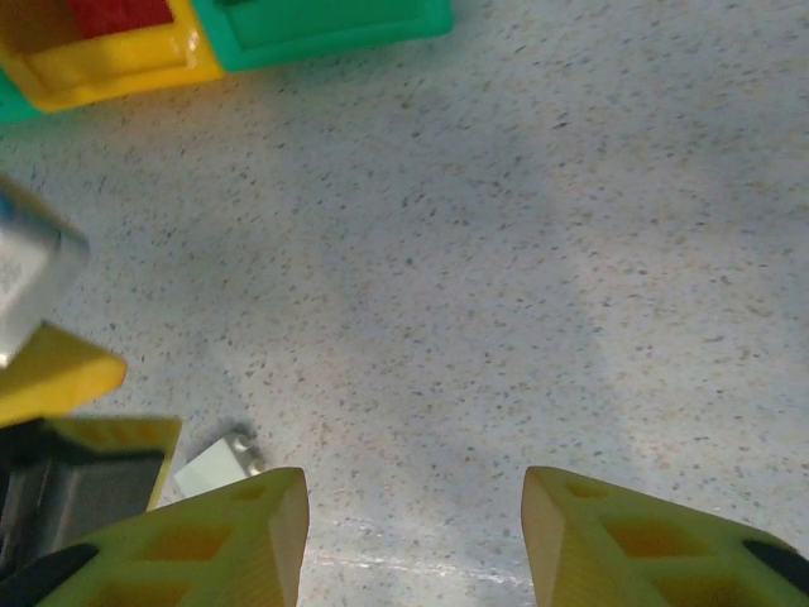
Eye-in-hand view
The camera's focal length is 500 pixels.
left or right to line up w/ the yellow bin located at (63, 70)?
left

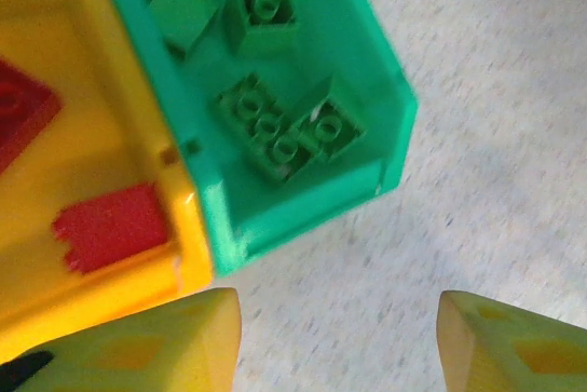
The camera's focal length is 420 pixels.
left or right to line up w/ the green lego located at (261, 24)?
left

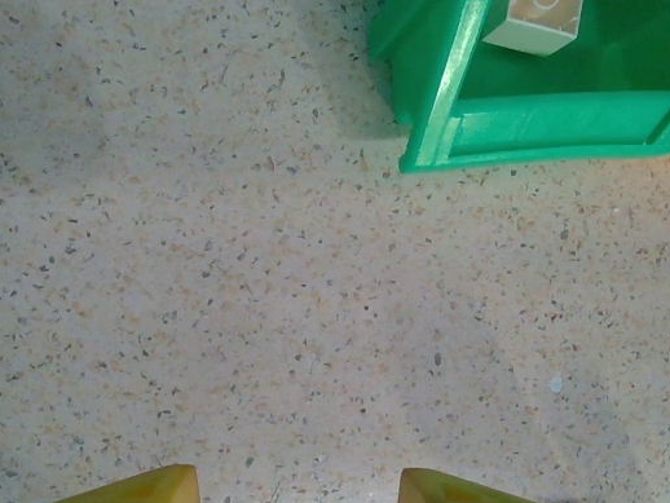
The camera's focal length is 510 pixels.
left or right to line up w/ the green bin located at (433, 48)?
right

